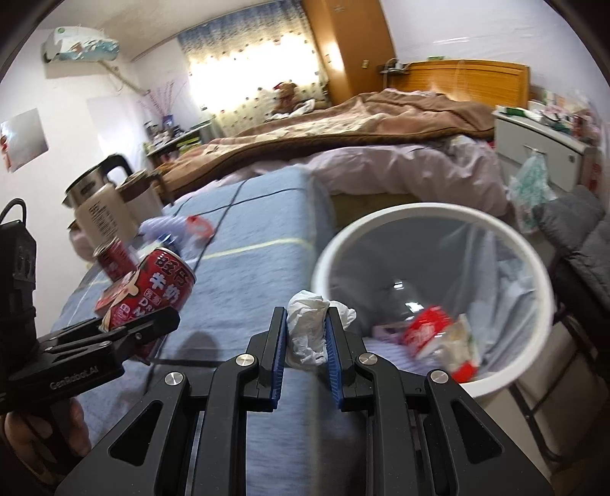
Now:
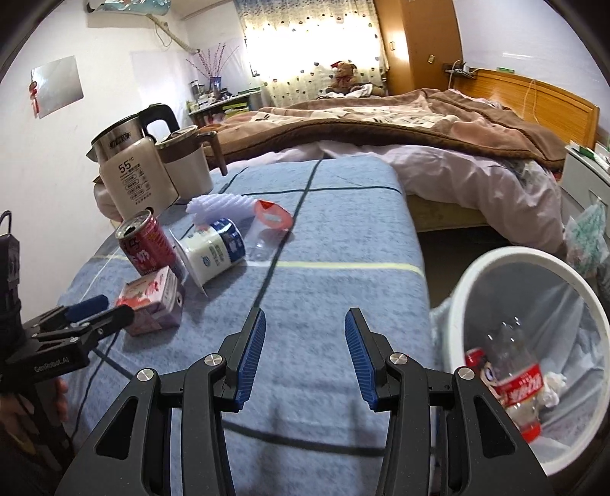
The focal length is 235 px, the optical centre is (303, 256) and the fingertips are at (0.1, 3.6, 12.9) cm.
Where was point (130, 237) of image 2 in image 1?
[103, 253]
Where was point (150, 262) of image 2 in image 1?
[119, 271]
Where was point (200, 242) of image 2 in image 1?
[149, 249]
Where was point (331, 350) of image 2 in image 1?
[229, 301]
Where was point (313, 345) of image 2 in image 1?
[218, 300]
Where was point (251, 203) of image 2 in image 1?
[185, 220]
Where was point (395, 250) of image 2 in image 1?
[284, 231]
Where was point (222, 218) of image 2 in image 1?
[164, 233]
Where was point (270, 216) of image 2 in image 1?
[197, 227]
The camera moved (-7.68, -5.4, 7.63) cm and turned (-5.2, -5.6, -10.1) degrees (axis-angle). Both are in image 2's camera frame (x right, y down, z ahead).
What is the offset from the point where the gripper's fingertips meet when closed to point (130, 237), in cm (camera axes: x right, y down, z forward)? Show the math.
In image 1: (103, 253)
Lens distortion: too large to triangulate
Estimated depth ≈ 18.0 cm
Right of the camera ≈ -16.5 cm
Down from the camera ≈ -1.9 cm
Offset = (right, down, depth) - fingertips = (-16.5, -1.9, 18.0) - (0.1, 3.6, 12.9) = (-16.6, -5.5, 5.1) cm
Between the fingers? no
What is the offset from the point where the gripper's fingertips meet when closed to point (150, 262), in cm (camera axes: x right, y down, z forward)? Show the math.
In image 1: (119, 271)
Lens distortion: too large to triangulate
Estimated depth ≈ 20.0 cm
Right of the camera ≈ -15.3 cm
Down from the camera ≈ 0.6 cm
Offset = (right, down, depth) - fingertips = (-15.3, 0.6, 20.0) - (0.1, 3.6, 12.9) = (-15.4, -3.0, 7.1) cm
Between the fingers? no
